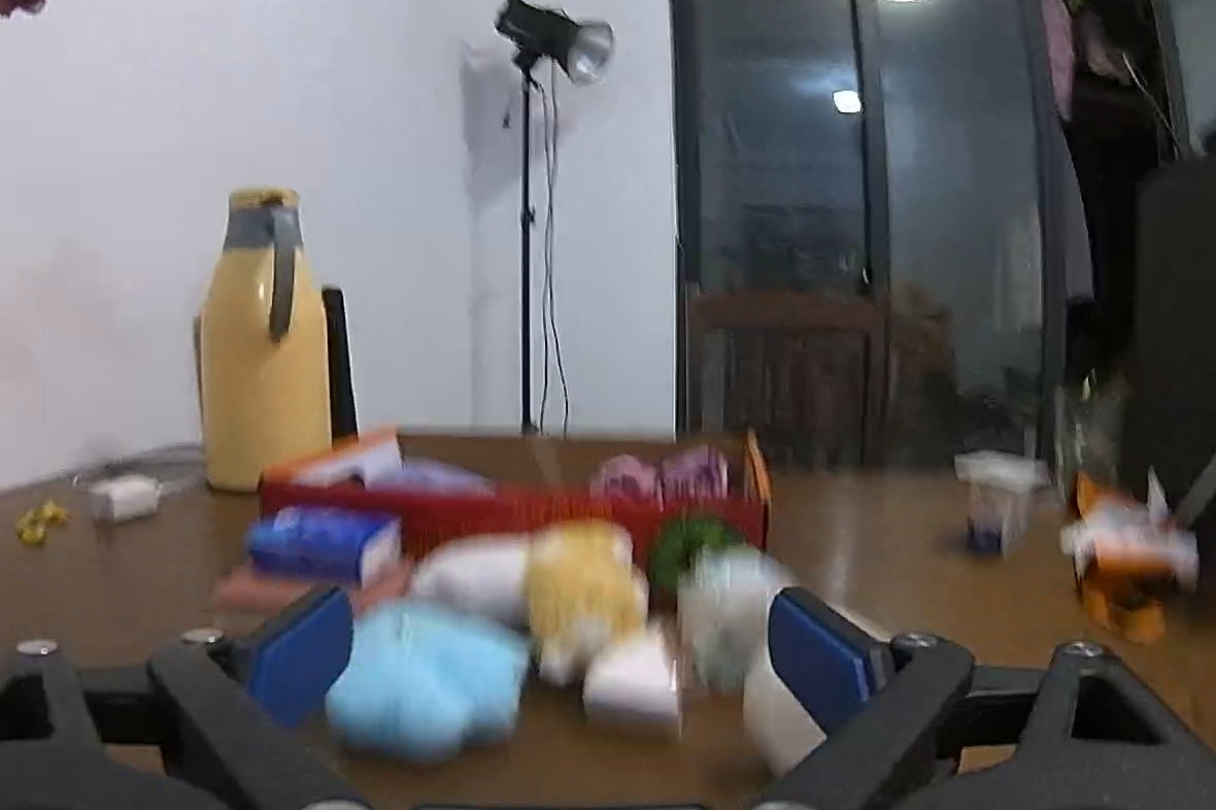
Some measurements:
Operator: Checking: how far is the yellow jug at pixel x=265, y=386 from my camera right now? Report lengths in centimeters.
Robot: 70.8 centimeters
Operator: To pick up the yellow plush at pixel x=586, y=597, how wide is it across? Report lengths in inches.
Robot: 2.1 inches
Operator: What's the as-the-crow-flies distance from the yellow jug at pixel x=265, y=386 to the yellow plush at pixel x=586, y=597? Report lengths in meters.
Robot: 0.490 meters
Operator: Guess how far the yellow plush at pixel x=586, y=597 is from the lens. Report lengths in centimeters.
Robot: 33.7 centimeters
